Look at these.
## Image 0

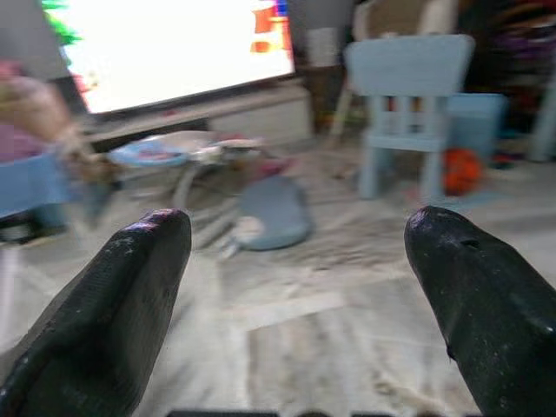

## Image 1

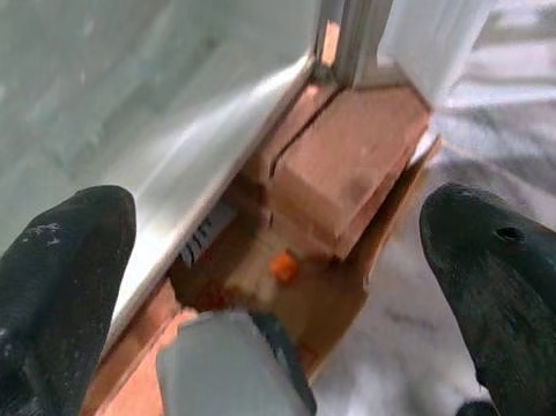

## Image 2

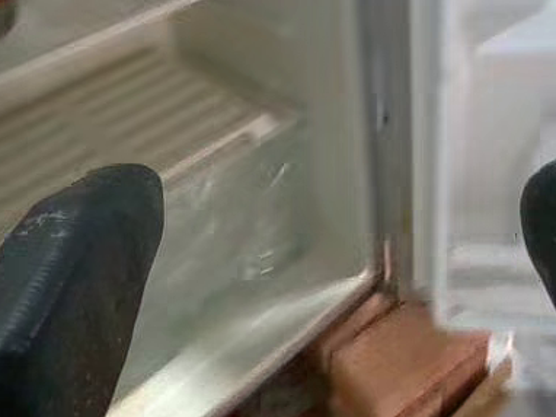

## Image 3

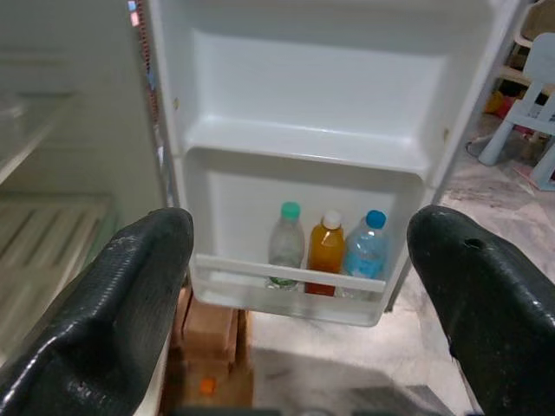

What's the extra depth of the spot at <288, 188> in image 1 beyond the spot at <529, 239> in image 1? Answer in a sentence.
The extra depth of the spot at <288, 188> in image 1 over the spot at <529, 239> in image 1 is 42.3 centimeters.
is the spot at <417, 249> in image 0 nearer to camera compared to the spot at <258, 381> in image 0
Yes.
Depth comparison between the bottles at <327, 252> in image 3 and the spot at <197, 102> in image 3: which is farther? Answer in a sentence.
In terms of distance to the camera, between the bottles at <327, 252> in image 3 and the spot at <197, 102> in image 3 the larger belongs to the bottles at <327, 252> in image 3.
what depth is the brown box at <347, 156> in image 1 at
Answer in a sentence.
The camera is separated from the brown box at <347, 156> in image 1 by 47.0 centimeters.
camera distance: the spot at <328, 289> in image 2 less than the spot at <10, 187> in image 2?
No.
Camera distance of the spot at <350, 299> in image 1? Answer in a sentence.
The image puts the spot at <350, 299> in image 1 at a depth of 57.4 centimeters.
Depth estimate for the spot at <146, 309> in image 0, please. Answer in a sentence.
The spot at <146, 309> in image 0 sits 7.0 centimeters from the camera.
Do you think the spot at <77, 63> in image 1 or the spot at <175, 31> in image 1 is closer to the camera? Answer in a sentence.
Out of the spot at <77, 63> in image 1 and the spot at <175, 31> in image 1, closest to the camera is the spot at <77, 63> in image 1.
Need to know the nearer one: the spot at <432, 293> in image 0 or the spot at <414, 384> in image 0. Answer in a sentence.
Between the spot at <432, 293> in image 0 and the spot at <414, 384> in image 0, the lens is nearest to the spot at <432, 293> in image 0.
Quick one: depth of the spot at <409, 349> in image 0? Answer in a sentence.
The spot at <409, 349> in image 0 is at a depth of 92.0 centimeters.
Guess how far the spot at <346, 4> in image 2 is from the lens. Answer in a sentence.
The camera's distance to the spot at <346, 4> in image 2 comes out to 51.2 centimeters.
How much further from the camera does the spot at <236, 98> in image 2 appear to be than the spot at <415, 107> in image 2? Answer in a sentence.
Seen from the camera, the spot at <236, 98> in image 2 lies further off than the spot at <415, 107> in image 2 by about 12.2 centimeters.
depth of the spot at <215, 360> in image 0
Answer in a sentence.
Relative to the camera, the spot at <215, 360> in image 0 sits at a depth of 97.9 centimeters.
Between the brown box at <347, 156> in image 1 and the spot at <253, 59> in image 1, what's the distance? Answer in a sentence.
The spot at <253, 59> in image 1 lies at a distance from the brown box at <347, 156> in image 1 of about 13.1 centimeters.
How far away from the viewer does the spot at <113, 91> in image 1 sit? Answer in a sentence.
The spot at <113, 91> in image 1 appears at a camera distance of 35.8 centimeters.
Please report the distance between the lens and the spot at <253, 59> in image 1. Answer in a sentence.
The spot at <253, 59> in image 1 sits 43.3 centimeters from the camera.
